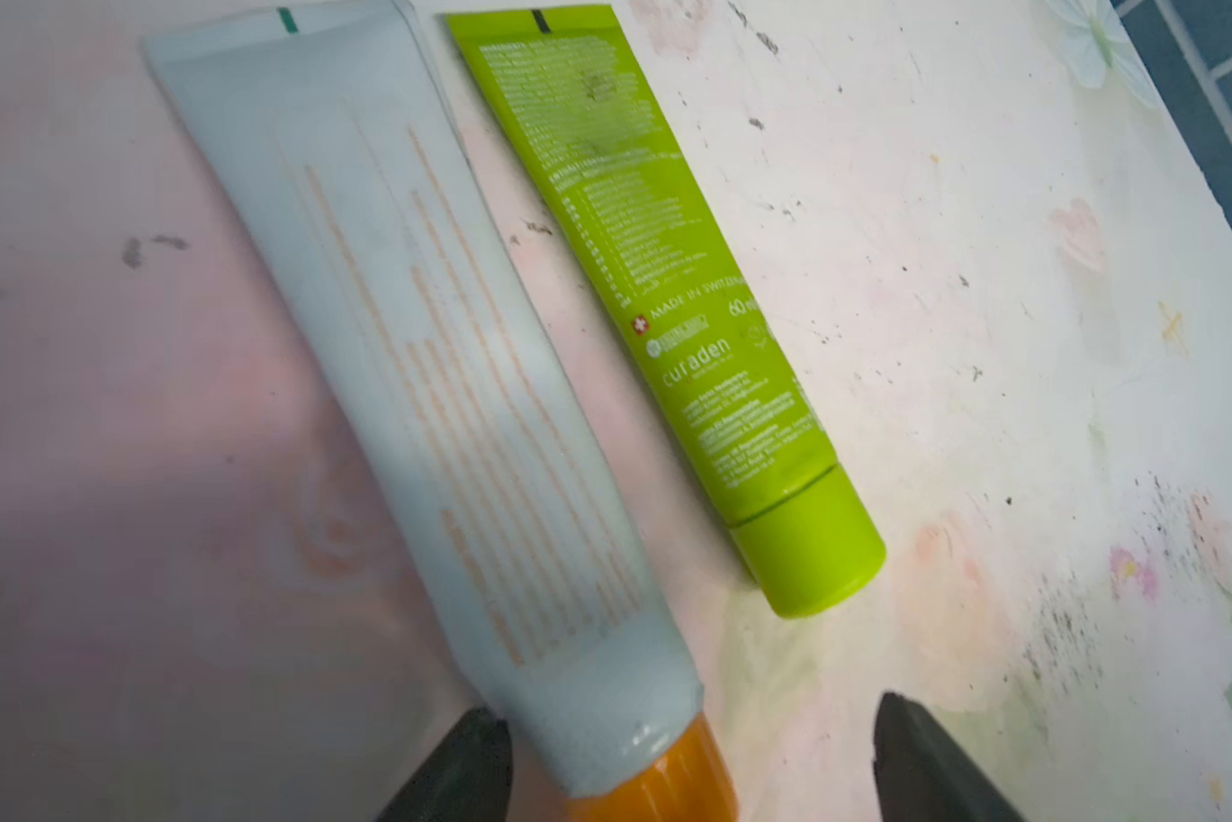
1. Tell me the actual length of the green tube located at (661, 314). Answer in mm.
Roughly 153 mm.
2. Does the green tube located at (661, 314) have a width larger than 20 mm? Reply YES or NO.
YES.
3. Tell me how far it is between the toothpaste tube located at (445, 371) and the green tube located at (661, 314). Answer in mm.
Roughly 47 mm.
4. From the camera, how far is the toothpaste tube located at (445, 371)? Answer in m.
Roughly 0.112 m.
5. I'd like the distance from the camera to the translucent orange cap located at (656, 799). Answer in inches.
Roughly 3.8 in.
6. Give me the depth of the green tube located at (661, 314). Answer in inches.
Roughly 5.4 in.
